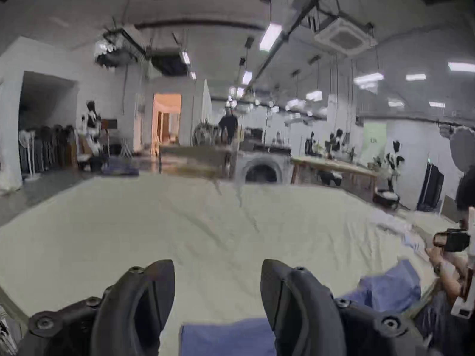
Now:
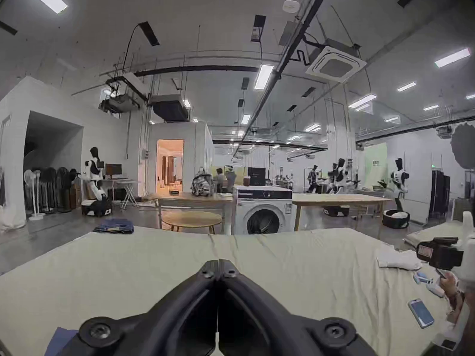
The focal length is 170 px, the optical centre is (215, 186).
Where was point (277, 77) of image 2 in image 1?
[284, 40]
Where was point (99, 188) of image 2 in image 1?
[95, 142]
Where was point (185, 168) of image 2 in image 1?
[182, 125]
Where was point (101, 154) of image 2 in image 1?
[97, 109]
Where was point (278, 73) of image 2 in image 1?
[285, 36]
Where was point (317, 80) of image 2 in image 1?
[324, 49]
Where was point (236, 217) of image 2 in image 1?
[236, 167]
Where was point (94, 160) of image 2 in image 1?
[91, 114]
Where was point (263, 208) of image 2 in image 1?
[262, 162]
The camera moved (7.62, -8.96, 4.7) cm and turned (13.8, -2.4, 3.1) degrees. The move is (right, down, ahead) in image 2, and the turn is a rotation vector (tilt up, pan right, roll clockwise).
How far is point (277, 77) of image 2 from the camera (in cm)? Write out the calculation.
Same point in image 1: (284, 40)
Lens distortion: too large to triangulate
Estimated depth ≈ 370.9 cm
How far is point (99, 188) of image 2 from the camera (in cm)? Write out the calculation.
Same point in image 1: (95, 142)
Lens distortion: too large to triangulate
Estimated depth ≈ 328.6 cm
